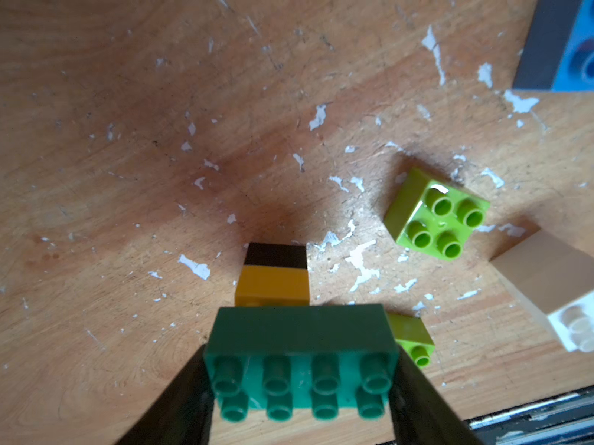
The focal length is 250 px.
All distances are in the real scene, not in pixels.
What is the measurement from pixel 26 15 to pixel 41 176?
6.2 centimetres

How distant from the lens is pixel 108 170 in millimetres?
119

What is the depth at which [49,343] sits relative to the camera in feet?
0.56

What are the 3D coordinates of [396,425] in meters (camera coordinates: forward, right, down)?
(0.082, 0.032, 0.061)

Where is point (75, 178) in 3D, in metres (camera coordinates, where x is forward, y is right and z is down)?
(0.121, -0.107, -0.020)

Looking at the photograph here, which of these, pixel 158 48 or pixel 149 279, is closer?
pixel 158 48

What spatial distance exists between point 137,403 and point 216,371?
6.89 inches

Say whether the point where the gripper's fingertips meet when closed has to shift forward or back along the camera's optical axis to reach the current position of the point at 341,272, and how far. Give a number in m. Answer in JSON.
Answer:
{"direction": "forward", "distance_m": 0.052}

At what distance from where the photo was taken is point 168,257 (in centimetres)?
14.2

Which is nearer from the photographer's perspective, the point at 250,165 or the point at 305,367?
the point at 305,367

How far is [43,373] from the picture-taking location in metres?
0.18

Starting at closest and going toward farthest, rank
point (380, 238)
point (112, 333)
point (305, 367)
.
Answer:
1. point (305, 367)
2. point (380, 238)
3. point (112, 333)

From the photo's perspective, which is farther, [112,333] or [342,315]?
[112,333]

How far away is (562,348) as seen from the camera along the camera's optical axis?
0.18 m

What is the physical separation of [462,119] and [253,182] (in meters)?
0.10

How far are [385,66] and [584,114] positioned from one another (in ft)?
0.32

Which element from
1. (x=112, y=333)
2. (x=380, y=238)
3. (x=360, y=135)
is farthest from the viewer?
(x=112, y=333)

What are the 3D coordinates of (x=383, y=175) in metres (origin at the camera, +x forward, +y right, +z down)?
(0.123, 0.043, -0.022)

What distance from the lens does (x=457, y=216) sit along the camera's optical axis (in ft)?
0.36

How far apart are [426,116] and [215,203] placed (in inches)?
4.22

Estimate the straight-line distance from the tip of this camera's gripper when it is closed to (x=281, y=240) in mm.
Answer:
57

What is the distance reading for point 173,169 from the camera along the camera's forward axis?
0.392ft

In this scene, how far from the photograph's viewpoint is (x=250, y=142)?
11.5 cm

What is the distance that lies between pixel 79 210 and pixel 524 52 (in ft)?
0.71

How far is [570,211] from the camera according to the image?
0.14 m

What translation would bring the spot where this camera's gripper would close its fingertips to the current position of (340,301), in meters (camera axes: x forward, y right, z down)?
(0.062, 0.027, -0.001)

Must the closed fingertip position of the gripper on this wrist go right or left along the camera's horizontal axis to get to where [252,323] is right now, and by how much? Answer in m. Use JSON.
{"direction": "left", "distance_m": 0.017}
